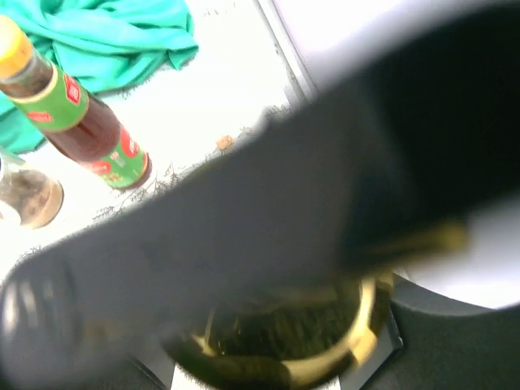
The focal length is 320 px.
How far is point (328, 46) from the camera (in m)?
0.346
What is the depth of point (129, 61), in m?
0.354
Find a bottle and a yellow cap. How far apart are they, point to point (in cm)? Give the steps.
Bottle: at (76, 122), depth ≈ 21.8 cm
Yellow cap: at (17, 48), depth ≈ 16.4 cm
Offset in the image plane ≈ 2.6 cm
Depth offset = 21.8 - 16.4 = 5.4 cm
Total distance = √(offset in the image plane² + depth offset²) = √(2.6² + 5.4²) = 6.0 cm
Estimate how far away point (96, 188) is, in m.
0.337
